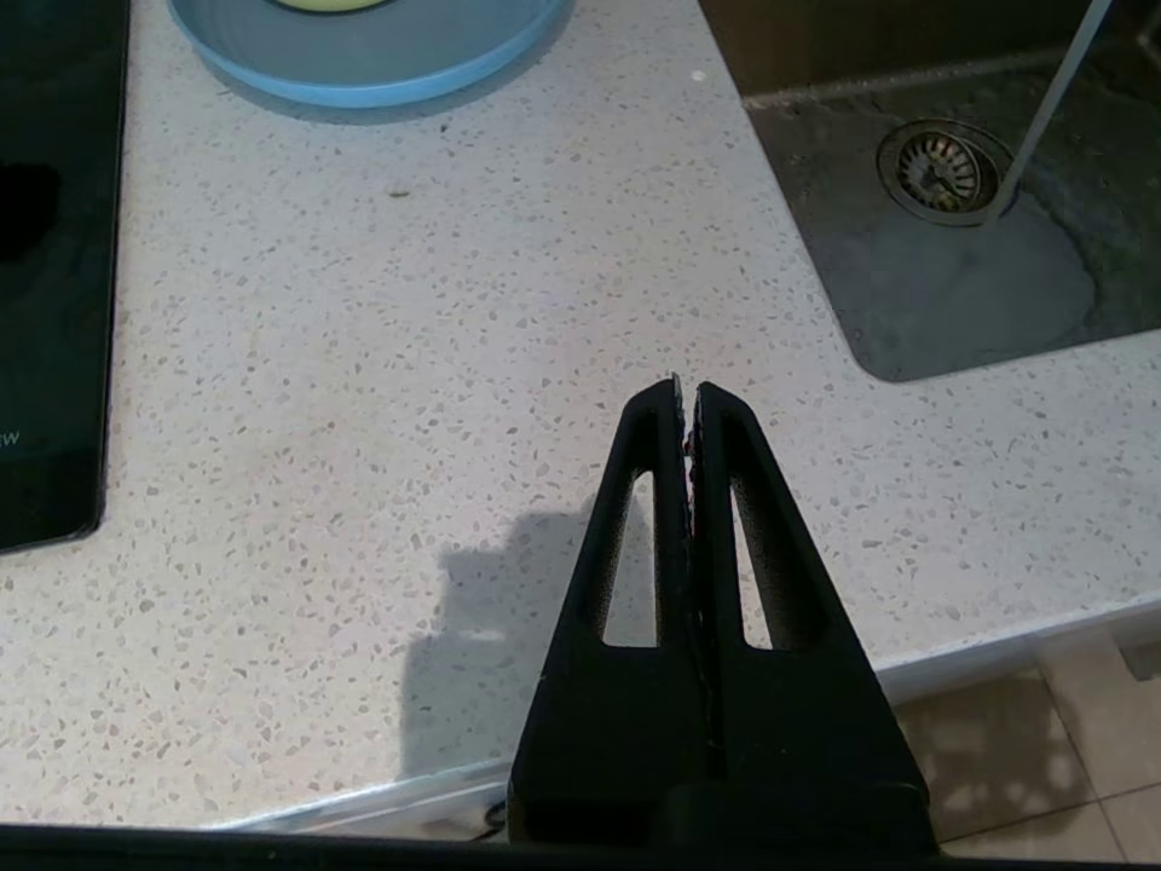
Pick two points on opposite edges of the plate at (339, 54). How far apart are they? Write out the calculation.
True size ≈ 14.2 cm
Edge pixels: (201, 54), (523, 54)
Size in the image = 523 − 201 = 322 px
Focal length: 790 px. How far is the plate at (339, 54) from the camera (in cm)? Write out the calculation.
Distance from the camera = focal length × true size ÷ size in the image = 790 × 14.2 ÷ 322 = 34.8 cm
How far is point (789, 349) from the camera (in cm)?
31.7
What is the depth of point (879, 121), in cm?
69.0
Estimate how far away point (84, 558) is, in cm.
27.4
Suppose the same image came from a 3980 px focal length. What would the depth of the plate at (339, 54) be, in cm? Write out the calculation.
Distance from the camera = focal length × true size ÷ size in the image = 3980 × 14.2 ÷ 322 = 175.5 cm
